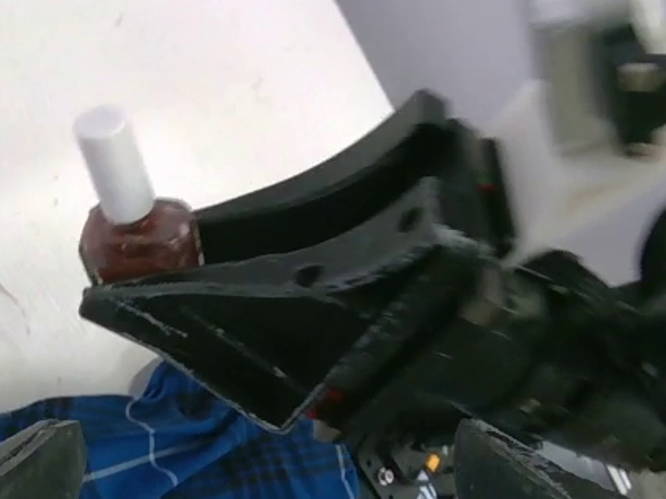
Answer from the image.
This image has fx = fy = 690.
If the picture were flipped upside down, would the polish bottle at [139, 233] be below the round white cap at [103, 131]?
no

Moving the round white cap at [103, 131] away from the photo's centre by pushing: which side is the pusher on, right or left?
right

